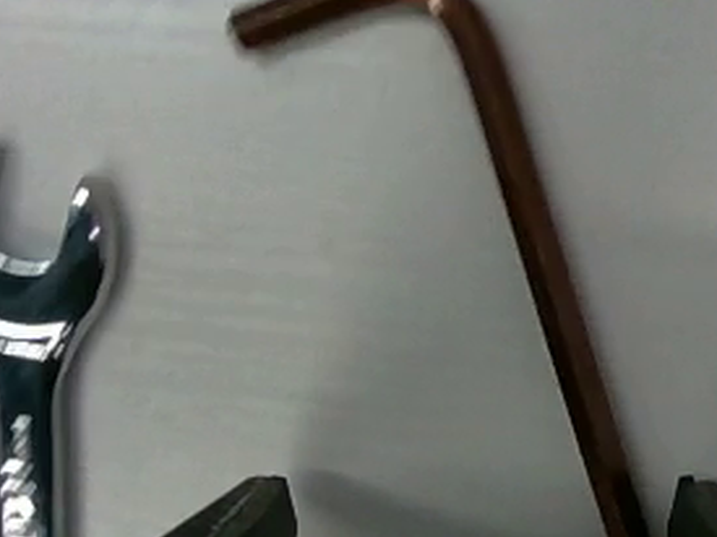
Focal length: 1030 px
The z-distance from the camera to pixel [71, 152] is 16 cm.
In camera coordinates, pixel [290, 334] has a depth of 15 cm.
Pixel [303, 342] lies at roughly 15 cm from the camera.
